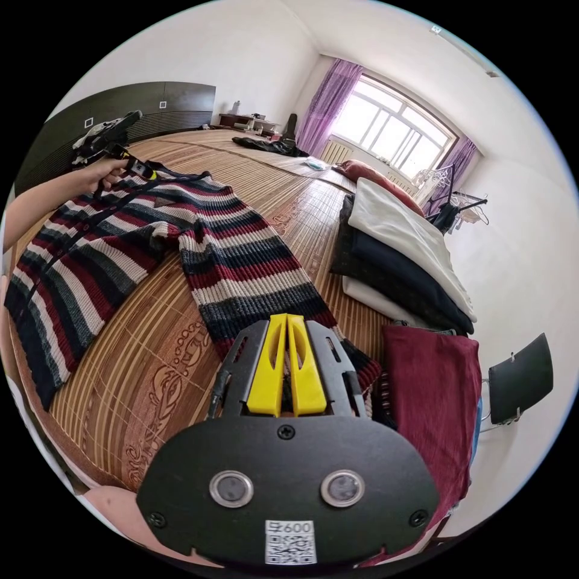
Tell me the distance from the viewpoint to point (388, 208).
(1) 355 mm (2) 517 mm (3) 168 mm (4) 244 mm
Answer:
1
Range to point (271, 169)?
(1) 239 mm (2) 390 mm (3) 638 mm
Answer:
3
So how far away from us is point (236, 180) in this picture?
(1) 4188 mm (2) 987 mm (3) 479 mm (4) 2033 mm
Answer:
3
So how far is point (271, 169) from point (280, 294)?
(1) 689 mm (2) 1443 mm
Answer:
1
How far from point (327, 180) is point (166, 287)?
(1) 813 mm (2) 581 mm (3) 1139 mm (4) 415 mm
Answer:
1
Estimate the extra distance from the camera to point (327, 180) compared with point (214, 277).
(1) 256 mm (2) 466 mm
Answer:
2
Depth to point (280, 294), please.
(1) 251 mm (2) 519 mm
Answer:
1
